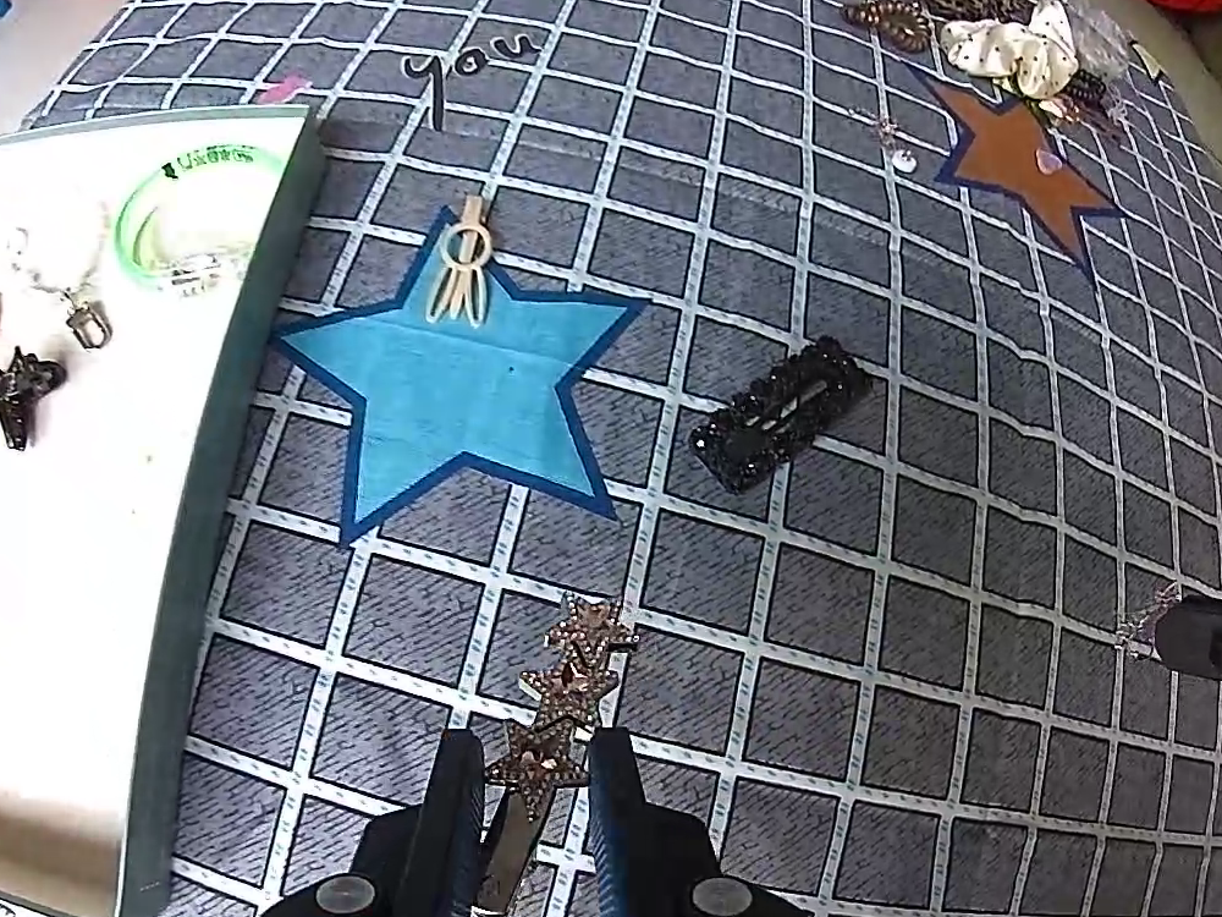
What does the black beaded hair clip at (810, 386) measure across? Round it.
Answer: about 1 inch
